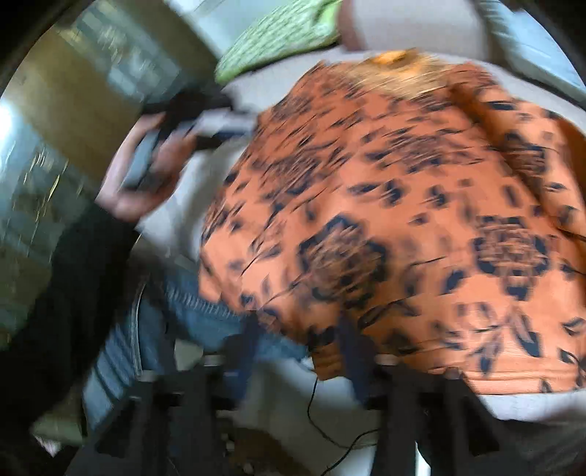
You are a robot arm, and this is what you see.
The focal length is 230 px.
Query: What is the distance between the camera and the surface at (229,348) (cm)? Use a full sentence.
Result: The camera is separated from the surface at (229,348) by 8.7cm.
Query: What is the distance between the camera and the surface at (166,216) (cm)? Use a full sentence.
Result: The camera is separated from the surface at (166,216) by 39.0cm.
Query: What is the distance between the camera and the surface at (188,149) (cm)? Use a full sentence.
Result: The camera is separated from the surface at (188,149) by 15.5cm.
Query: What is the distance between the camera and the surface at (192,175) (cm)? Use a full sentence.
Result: The camera is separated from the surface at (192,175) by 41.5cm.
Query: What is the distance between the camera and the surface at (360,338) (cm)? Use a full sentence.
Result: The camera is separated from the surface at (360,338) by 9.3cm.
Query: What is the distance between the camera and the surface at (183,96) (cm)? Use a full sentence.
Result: The camera is separated from the surface at (183,96) by 16.3cm.
